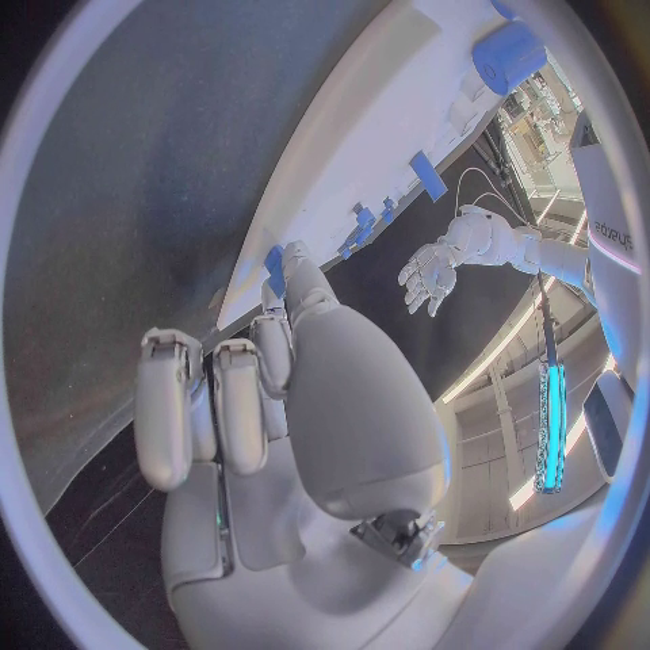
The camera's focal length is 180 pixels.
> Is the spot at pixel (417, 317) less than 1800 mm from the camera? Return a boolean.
true
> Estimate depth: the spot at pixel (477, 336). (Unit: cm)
approx. 107.5 cm
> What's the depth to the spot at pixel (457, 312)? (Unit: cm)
approx. 106.0 cm
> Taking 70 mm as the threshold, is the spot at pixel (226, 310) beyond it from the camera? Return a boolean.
true
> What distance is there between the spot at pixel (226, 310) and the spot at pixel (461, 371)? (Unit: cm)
approx. 162.5 cm
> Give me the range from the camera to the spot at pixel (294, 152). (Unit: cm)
approx. 6.5 cm
